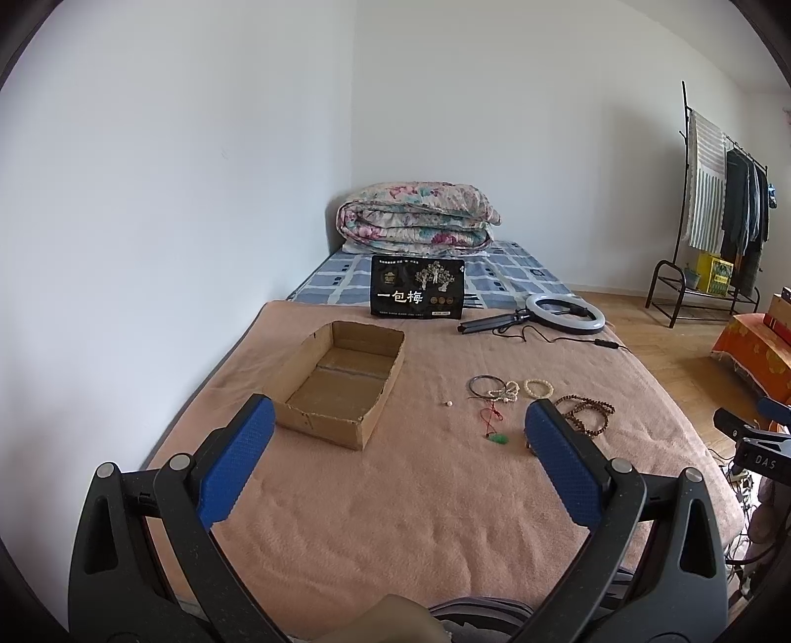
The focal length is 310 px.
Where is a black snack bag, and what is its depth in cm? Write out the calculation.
Location: (408, 287)
Opposite edges: (371, 285), (463, 289)
Size in the image = sqrt((463 - 371)^2 + (289 - 285)^2) = 92 px
Actual size ≈ 23.4 cm
Distance from the camera = focal length * actual size / size in the image = 310 * 23.4 / 92 = 78.8 cm
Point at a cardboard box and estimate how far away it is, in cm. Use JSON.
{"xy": [330, 391], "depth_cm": 51.1}
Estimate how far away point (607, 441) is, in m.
0.381
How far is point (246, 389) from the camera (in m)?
0.500
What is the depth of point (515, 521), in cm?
28.8
